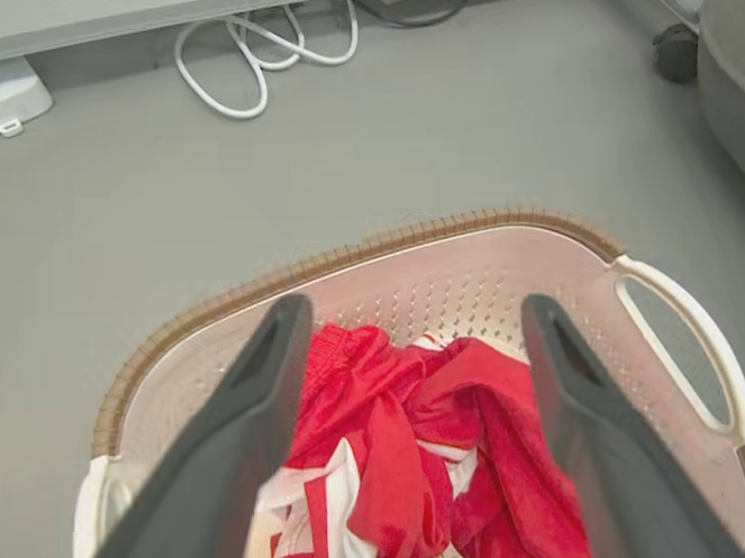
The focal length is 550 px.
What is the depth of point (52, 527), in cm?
35.2
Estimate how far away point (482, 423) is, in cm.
30.9
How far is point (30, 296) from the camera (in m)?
0.428
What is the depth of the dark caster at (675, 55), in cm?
60.8
